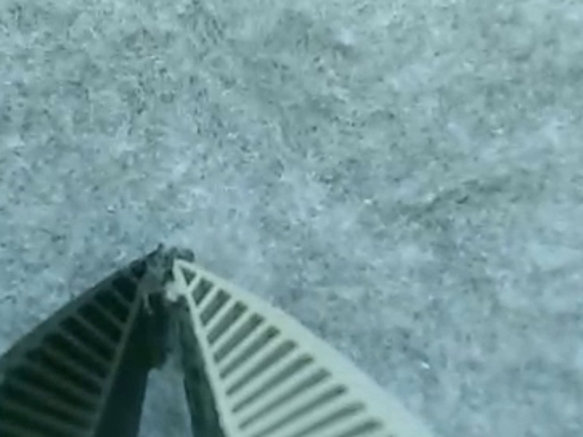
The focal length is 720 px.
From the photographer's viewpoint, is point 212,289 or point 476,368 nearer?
point 212,289

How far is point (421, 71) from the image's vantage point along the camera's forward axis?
14.1 cm

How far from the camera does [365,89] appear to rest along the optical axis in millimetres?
140

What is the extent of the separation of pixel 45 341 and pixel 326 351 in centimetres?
4.0

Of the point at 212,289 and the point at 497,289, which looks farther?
the point at 497,289

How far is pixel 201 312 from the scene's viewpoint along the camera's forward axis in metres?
0.113

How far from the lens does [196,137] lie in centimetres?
13.5

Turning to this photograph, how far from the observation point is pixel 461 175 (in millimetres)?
142

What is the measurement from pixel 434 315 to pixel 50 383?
0.243 ft

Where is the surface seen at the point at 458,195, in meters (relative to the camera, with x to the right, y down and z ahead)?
(0.031, -0.005, 0.142)

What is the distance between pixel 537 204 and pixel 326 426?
2.91 inches

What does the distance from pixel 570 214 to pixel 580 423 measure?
0.038 m

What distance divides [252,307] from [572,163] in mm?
72

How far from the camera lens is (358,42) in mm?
140

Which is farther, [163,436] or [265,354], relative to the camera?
[163,436]

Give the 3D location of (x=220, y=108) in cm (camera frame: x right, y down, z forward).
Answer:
(-1.3, -2.1, 13.6)

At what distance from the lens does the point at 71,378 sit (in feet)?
0.320

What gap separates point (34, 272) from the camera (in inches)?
5.14

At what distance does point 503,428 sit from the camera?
0.466 feet

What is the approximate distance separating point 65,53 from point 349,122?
0.056m

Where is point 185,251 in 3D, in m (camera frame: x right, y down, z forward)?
(-0.020, 0.006, 0.135)
